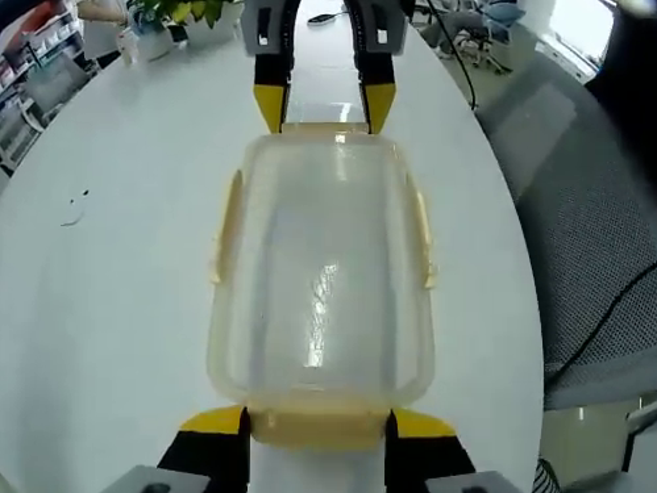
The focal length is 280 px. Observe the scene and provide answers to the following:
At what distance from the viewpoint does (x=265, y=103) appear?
0.167 metres

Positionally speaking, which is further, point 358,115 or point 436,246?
point 358,115

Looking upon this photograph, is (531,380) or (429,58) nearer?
(531,380)

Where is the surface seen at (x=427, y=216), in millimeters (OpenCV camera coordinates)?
(99, -32, 268)

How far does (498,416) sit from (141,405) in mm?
313

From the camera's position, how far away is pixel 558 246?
23.8 cm

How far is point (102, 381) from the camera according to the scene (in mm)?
180

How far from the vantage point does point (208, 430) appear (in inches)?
2.97

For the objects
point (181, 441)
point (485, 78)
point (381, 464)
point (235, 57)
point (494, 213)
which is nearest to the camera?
point (181, 441)

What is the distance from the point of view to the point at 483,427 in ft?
0.554

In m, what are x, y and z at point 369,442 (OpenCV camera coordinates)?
(0.019, 0.084, 0.099)

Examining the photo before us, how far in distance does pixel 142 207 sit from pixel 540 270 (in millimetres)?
465

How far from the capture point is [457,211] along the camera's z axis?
273 mm

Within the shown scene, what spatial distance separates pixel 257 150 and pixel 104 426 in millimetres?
285

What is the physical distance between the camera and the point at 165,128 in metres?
0.358

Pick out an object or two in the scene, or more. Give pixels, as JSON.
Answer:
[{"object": "container", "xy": [321, 285]}]

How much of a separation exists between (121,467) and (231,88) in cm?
54.1

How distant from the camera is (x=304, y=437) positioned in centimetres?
9.9
